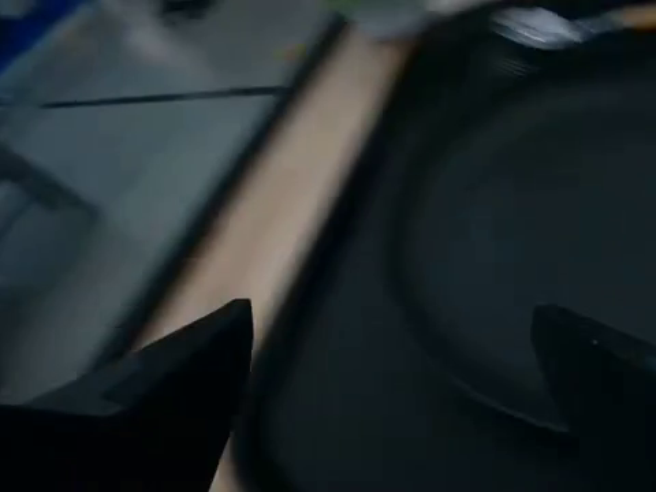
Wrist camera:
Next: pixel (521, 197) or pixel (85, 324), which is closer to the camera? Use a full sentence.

Between pixel (521, 197) and pixel (85, 324), the one more in the foreground is pixel (521, 197).

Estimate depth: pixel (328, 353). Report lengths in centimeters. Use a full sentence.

Relative to the camera, pixel (328, 353) sits at a depth of 29.8 centimetres.

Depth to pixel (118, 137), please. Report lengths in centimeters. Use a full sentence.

Pixel (118, 137) appears at a camera distance of 323.8 centimetres.

